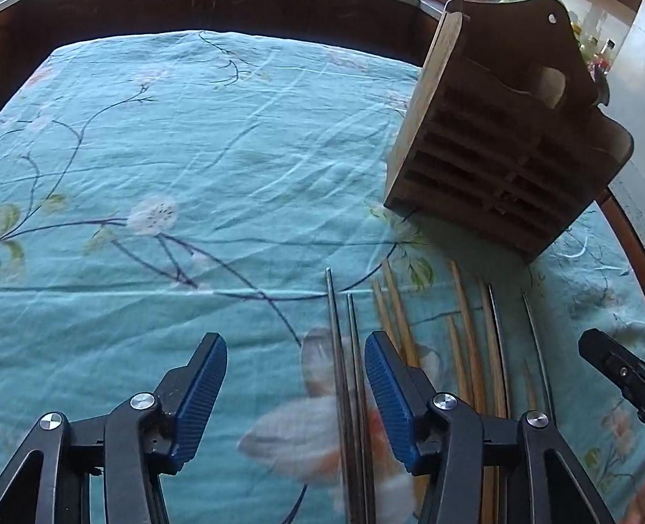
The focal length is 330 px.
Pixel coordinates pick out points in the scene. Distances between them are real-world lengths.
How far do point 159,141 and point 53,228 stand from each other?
10.0 centimetres

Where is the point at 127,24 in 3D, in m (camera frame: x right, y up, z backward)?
(-0.633, 0.801, -0.746)

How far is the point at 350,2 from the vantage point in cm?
84.1

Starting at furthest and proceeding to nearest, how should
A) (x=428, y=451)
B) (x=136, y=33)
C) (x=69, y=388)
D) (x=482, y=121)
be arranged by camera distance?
(x=136, y=33), (x=482, y=121), (x=69, y=388), (x=428, y=451)

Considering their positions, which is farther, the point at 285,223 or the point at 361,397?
the point at 285,223

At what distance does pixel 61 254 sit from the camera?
140 mm

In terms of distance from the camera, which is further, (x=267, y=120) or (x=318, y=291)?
(x=267, y=120)

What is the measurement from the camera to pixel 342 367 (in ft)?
0.500

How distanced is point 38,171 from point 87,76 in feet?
0.523

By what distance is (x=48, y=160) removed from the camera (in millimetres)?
171

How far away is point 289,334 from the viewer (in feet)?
0.509

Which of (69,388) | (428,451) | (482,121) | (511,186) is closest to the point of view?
(428,451)

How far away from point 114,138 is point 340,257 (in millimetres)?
188

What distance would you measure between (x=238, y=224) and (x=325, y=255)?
0.174ft

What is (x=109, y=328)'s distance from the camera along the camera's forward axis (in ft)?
0.426

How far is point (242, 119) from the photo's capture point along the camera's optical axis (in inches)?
9.54

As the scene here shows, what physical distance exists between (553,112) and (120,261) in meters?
0.254

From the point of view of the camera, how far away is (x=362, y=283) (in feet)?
0.599

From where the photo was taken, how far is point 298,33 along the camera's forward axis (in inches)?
36.45

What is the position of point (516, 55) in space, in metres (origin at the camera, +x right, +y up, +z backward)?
(0.135, 0.136, -0.161)

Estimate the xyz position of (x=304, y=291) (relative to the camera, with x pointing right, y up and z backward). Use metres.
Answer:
(-0.010, -0.015, -0.171)

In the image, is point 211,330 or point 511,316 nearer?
point 211,330

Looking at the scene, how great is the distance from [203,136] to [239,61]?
150 millimetres
